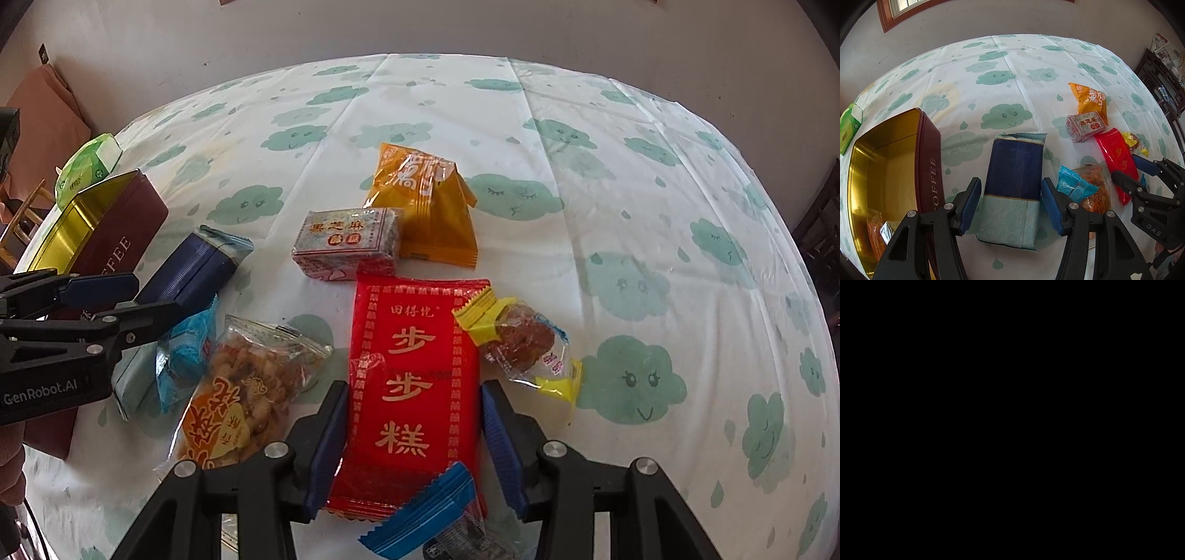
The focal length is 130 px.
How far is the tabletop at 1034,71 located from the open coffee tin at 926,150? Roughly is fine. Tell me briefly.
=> 227 millimeters or so.
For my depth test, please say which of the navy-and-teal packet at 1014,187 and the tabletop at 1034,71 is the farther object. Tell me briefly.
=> My answer is the tabletop.
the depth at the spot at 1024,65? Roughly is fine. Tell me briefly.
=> The depth is 234 millimeters.
